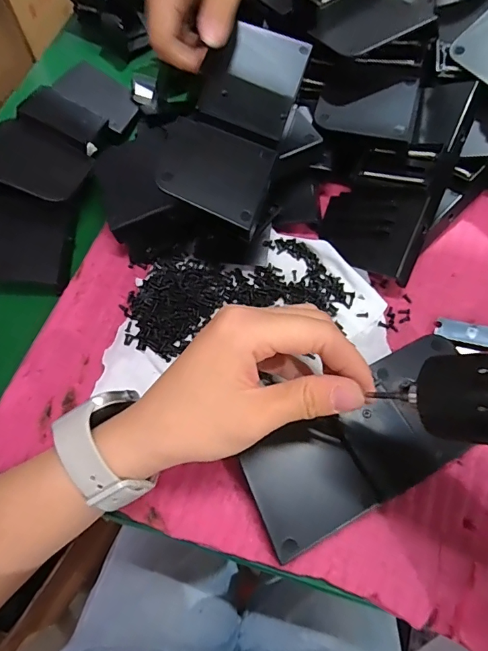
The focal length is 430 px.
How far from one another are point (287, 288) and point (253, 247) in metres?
0.043

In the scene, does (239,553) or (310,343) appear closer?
(310,343)

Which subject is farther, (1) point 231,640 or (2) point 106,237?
(1) point 231,640

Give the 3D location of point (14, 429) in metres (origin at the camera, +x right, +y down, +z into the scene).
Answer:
(-0.151, 0.068, 0.284)

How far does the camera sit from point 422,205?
12.21 inches

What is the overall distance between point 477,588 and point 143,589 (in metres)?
0.327

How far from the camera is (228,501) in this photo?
0.266 metres

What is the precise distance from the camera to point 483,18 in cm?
33.7

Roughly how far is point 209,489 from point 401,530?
118mm

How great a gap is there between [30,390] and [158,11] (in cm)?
26.5

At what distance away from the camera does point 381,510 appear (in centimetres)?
26.4

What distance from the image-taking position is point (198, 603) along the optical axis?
0.446 metres

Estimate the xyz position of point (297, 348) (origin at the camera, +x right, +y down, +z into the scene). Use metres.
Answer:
(0.025, 0.011, 0.205)

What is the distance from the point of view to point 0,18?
129.7 centimetres

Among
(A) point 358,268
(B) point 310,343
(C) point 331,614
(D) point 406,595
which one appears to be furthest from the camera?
(C) point 331,614

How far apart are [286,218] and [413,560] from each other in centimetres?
25.0

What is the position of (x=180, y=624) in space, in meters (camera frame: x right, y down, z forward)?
(-0.062, 0.295, 0.428)

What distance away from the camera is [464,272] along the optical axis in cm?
32.8

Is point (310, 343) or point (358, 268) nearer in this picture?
point (310, 343)

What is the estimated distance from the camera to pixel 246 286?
32.2cm

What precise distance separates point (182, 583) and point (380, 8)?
1.838 feet

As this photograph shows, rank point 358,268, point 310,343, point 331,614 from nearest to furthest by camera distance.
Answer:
point 310,343
point 358,268
point 331,614

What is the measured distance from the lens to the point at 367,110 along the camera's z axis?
1.061 feet
